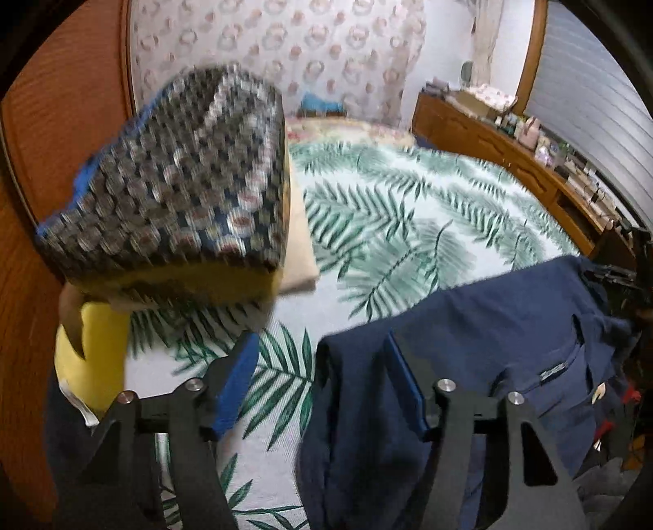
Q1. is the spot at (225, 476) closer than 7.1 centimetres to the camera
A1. no

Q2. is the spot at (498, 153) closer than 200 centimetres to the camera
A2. yes

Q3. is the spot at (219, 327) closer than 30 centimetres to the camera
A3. yes

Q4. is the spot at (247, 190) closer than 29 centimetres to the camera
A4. yes

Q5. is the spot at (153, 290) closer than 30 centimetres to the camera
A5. yes

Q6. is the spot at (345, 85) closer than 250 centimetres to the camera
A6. yes

